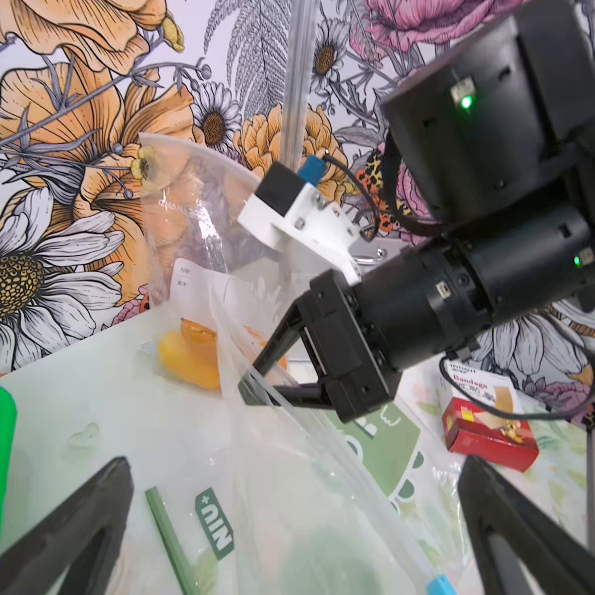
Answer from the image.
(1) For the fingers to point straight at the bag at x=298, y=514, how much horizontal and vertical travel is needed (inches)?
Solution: Left by 0.1 in / down by 11.9 in.
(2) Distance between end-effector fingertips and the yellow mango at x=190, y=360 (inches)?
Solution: 16.9 in.
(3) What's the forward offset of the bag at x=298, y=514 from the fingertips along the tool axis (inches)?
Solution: 6.7 in.
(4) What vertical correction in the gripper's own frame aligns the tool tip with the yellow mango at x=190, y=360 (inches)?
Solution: Down by 8.8 in.
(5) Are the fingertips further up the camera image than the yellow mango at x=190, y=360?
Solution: No.
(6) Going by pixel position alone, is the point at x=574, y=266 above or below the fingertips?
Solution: Above.
